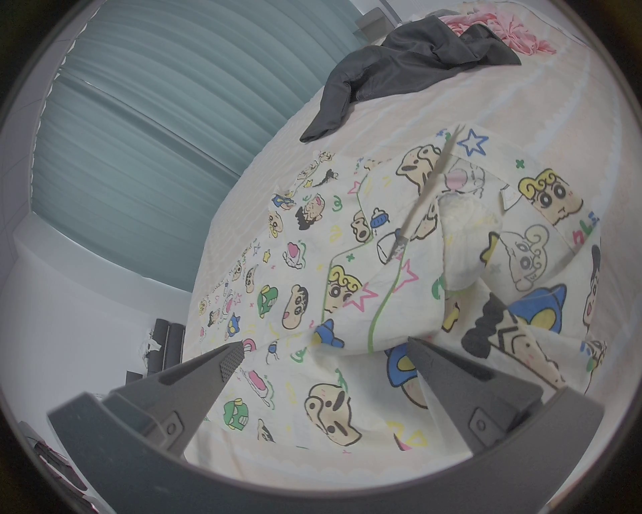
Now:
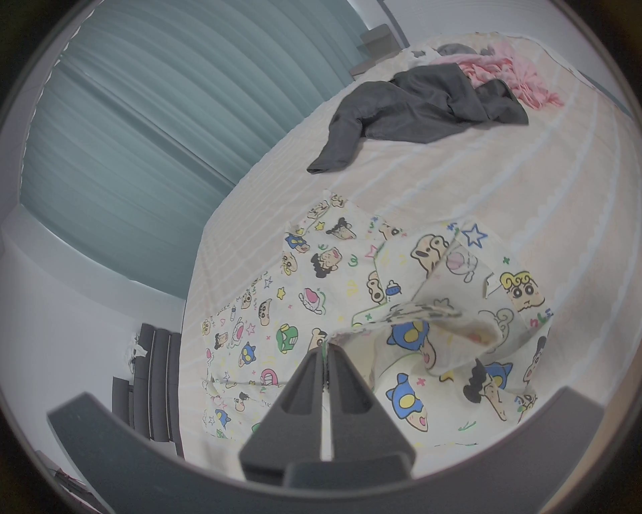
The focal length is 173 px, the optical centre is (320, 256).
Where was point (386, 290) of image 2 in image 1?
[371, 223]
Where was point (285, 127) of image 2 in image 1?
[286, 115]
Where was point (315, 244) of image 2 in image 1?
[300, 198]
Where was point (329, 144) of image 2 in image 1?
[320, 111]
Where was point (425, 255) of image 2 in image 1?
[413, 168]
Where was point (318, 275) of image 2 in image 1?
[301, 228]
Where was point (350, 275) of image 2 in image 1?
[335, 220]
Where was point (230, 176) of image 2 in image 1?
[235, 168]
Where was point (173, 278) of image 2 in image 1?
[186, 274]
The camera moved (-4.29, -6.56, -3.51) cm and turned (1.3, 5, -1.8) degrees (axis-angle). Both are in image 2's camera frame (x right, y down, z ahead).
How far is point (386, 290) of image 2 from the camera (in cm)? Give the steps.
Same point in image 1: (371, 223)
Lens distortion: small
Corrected for the turn = (371, 223) rotated by (-1.3, -5, 1.8) degrees = (356, 229)
Disparity in y = 229 - 290 = -61 px
Pixels from centre = 229 - 256 = -27 px
Depth = (focal length * move down - pixels from centre * move ahead) / disparity = (173 * (-6.56) - (-27) * (-3.51)) / (-61) = (-1134.88 - 94.77) / (-61) = -1229.65 / (-61) = 20.2 cm
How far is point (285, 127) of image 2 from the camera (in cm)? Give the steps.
Same point in image 1: (286, 115)
Lens distortion: too large to triangulate
Depth by eye ~ 110.2 cm
